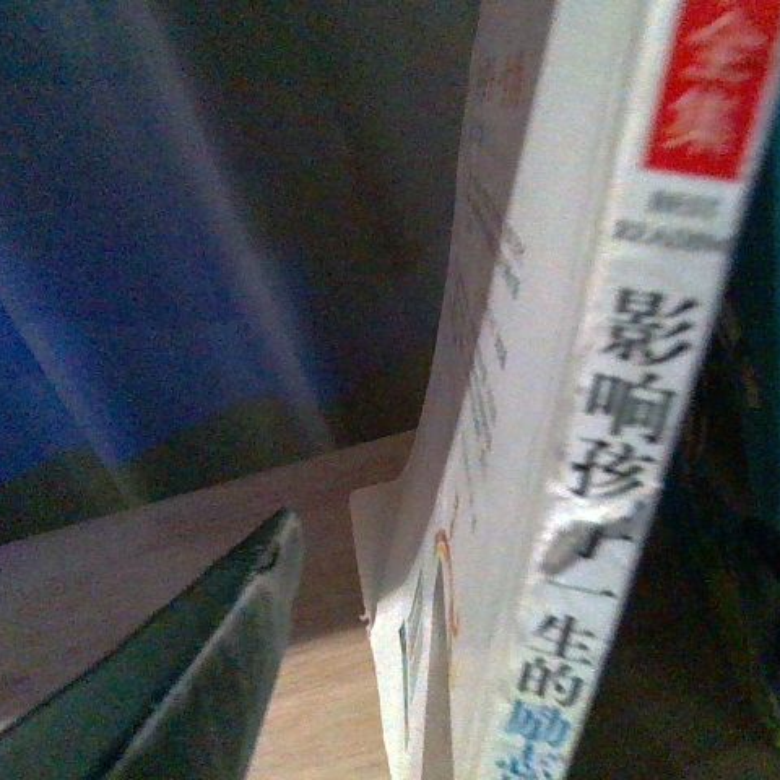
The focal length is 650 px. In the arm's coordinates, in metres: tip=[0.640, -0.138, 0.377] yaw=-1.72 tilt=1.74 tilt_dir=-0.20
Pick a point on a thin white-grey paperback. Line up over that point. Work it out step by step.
Thin white-grey paperback: pixel (585, 325)
Spot straight below the gripper: below the image
Offset right in the image ≈ 0.012 m
Offset up in the image ≈ -0.033 m, after correcting for the viewing angle (in raw pixels, the point is above the landing spot)
Image right, in the arm's axes = (cos(yaw), sin(yaw)) = (cos(-1.72), sin(-1.72)) = (-0.149, -0.989)
Image up, in the arm's axes = (-sin(yaw), cos(yaw)) = (0.989, -0.149)
Move = offset right · image right + offset up · image up = 0.012 · (-0.149, -0.989) + (-0.033) · (0.989, -0.149) = (-0.034, -0.007) m
New position = tip + move = (0.640, -0.138) + (-0.034, -0.007) = (0.606, -0.145) m
Length of the move = √((-0.034)² + (-0.007)²) = 0.035 m
Lined up before the move (within 0.02 m)? 0.035 ≥ 0.02, so no
